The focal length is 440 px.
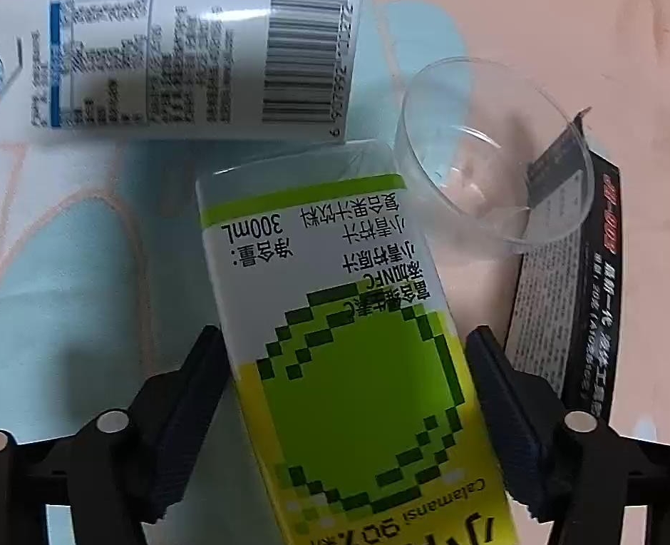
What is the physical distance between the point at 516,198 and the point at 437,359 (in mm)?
103

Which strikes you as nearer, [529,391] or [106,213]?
[529,391]

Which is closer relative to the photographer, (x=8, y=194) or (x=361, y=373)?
(x=361, y=373)

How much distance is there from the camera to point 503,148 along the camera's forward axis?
0.17m

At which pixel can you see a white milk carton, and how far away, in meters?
[158,60], 0.086 meters

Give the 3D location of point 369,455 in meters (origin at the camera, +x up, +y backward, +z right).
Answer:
(-0.038, -0.086, 0.007)

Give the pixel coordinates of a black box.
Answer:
[571, 288]

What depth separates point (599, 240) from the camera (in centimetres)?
11.5

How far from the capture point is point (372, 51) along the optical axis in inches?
6.92

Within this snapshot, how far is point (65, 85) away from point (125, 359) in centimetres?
7.9

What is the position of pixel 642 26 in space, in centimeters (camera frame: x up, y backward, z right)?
(16.7, -21.8, 21.9)

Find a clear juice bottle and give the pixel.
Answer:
(343, 367)

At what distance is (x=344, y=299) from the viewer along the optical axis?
9.3cm

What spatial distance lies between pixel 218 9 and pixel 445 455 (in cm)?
11.1

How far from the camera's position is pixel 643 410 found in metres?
0.15

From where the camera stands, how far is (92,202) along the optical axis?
0.13 metres

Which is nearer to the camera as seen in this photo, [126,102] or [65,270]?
[126,102]

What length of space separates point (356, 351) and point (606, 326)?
0.07 metres

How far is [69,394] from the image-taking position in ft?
0.37

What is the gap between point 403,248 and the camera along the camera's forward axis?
0.10 metres

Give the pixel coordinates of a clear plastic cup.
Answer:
[494, 159]
